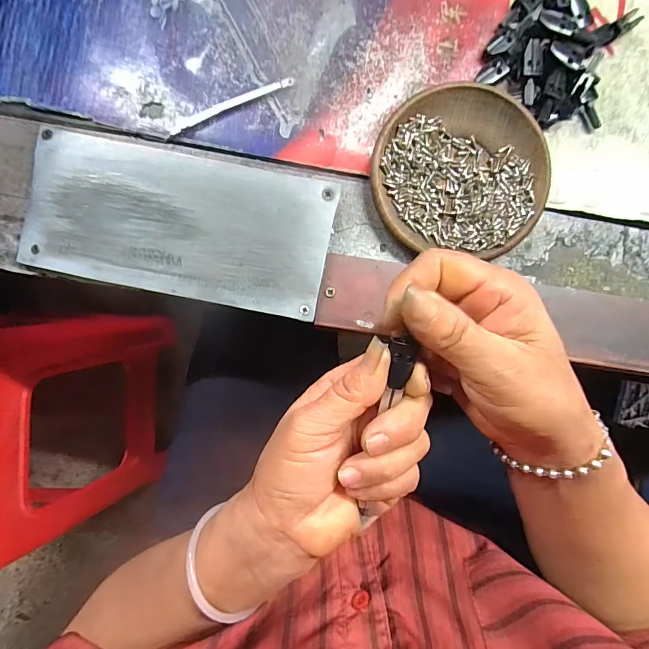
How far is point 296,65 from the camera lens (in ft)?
0.918

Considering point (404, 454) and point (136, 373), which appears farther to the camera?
point (136, 373)

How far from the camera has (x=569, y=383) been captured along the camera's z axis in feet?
0.631

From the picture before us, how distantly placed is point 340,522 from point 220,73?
0.967 ft

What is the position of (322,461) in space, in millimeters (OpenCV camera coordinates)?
(-1, 66, 195)

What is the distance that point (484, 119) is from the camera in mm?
269

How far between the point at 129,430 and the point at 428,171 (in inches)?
26.91

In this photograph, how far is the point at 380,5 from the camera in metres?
0.281

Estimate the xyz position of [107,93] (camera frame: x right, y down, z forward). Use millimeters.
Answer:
(-148, -157, 274)

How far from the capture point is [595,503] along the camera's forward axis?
226 mm

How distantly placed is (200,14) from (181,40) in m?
0.022

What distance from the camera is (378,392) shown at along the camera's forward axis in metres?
0.193

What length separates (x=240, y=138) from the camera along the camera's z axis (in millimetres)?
275

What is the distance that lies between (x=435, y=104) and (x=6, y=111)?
0.941 feet

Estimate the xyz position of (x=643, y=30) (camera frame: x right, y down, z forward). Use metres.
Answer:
(0.226, -0.208, 0.284)

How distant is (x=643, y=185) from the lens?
28.1 centimetres

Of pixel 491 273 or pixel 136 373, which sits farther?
pixel 136 373

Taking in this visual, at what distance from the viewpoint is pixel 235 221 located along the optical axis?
0.883 ft

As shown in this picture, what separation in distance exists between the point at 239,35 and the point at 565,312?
0.295 metres

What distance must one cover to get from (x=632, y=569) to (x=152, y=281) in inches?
13.54

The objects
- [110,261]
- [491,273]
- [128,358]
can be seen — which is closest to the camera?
[491,273]

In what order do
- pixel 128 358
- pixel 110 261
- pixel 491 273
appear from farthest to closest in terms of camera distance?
pixel 128 358 → pixel 110 261 → pixel 491 273

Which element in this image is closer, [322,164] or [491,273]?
[491,273]
